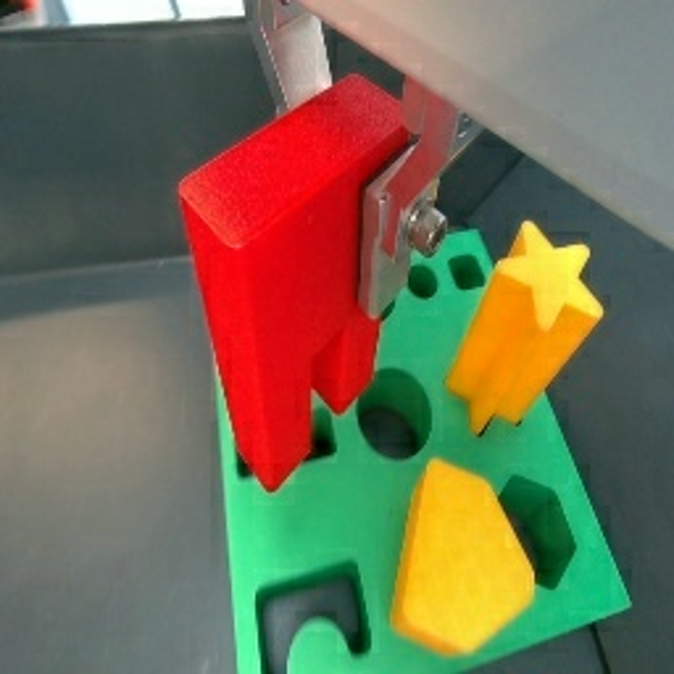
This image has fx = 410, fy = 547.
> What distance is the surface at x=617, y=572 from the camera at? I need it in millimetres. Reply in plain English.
The z-distance from the camera to the surface at x=617, y=572 is 248 mm.
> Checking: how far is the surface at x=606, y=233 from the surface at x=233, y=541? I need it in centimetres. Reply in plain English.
The estimated distance from the surface at x=233, y=541 to the surface at x=606, y=233 is 32.6 cm.
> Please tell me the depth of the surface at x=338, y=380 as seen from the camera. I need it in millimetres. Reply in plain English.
The z-distance from the camera to the surface at x=338, y=380 is 180 mm.
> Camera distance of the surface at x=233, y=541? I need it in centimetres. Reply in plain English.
Measured from the camera, the surface at x=233, y=541 is 24.7 cm away.
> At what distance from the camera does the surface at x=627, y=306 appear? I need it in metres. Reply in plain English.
The surface at x=627, y=306 appears at a camera distance of 0.302 m.
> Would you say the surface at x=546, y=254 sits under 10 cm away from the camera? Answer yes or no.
No
